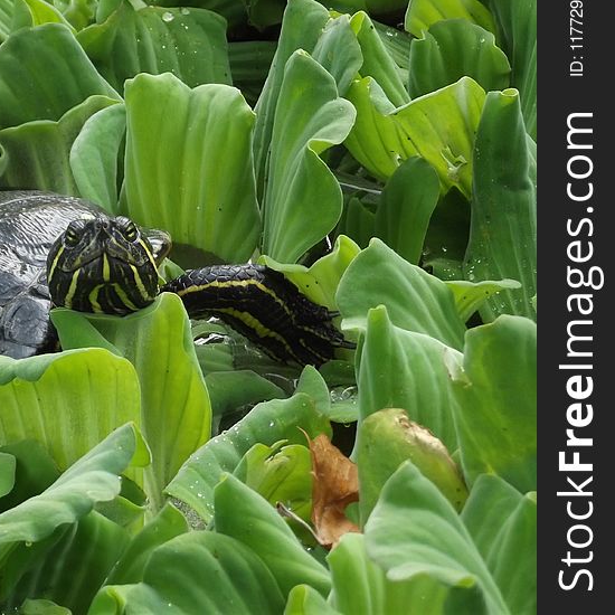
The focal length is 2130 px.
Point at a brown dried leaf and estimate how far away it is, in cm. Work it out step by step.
Pixel: (331, 491)
Endpoints: (327, 436), (333, 546)
Size in the image = √((333 − 327)² + (546 − 436)²) = 110 px
Actual size ≈ 5.0 cm
Distance = focal length × actual size / size in the image = 2130 × 5.0 / 110 = 96.8 cm
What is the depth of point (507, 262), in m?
1.167
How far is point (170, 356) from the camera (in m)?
1.060
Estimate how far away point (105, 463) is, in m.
0.925
